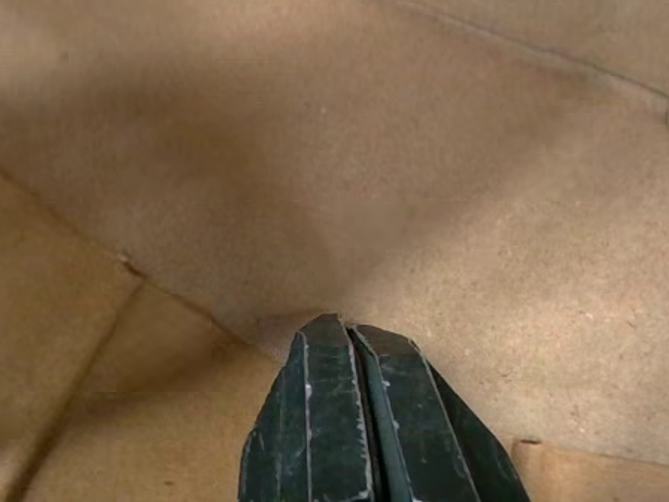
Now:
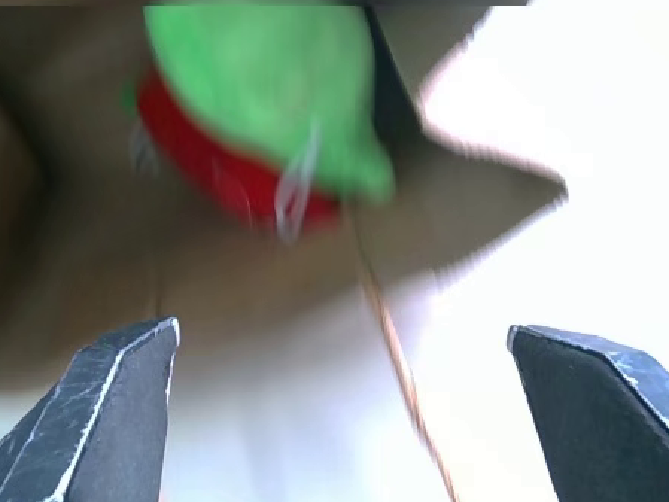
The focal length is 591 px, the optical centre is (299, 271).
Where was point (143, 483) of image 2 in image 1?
on the gripper
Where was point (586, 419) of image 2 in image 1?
on the gripper
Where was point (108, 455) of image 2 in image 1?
on the gripper
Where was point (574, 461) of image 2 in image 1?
on the gripper
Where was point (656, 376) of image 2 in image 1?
on the gripper
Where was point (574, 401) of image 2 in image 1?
on the gripper
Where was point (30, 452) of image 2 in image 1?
on the gripper
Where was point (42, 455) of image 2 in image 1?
on the gripper
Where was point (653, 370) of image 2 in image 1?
on the gripper
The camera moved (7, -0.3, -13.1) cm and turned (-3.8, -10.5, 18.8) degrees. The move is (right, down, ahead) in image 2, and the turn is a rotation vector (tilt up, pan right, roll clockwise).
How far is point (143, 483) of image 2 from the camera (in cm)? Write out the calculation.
Match in image 1: it moves with the camera, so can't triangulate
Depth: about 7.7 cm
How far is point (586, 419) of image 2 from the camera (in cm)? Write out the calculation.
Match in image 1: it moves with the camera, so can't triangulate
Depth: about 8.0 cm
